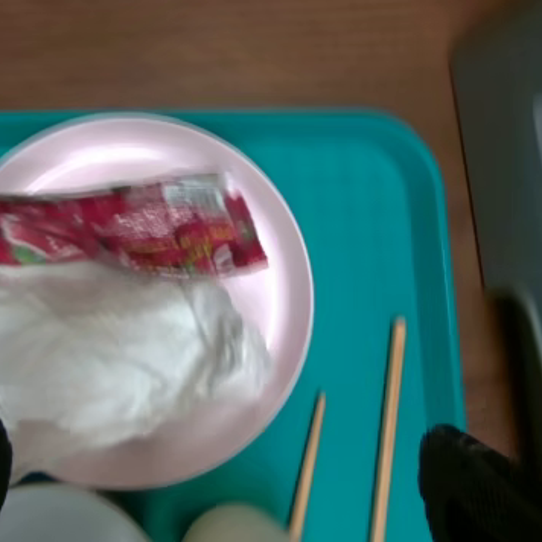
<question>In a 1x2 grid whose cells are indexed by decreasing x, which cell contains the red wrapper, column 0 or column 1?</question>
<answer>column 1</answer>
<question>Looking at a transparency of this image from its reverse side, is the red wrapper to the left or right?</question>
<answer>right</answer>
